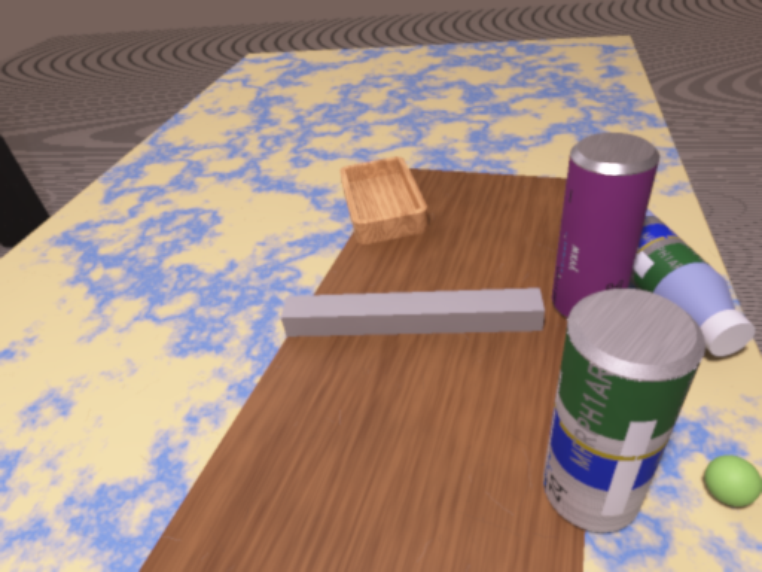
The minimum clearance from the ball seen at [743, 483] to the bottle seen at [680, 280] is 7.9 centimetres.
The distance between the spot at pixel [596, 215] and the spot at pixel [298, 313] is 22.8 centimetres.
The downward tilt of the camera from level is 40°.
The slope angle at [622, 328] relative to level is 0°.
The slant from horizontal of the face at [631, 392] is 90°.
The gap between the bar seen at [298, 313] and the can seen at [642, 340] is 10.3 centimetres.
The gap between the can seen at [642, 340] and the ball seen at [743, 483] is 3.3 centimetres.
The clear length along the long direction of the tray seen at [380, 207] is 11.0 centimetres.
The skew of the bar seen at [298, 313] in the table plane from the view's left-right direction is 4°.
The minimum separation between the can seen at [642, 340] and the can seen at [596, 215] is 10.7 centimetres.
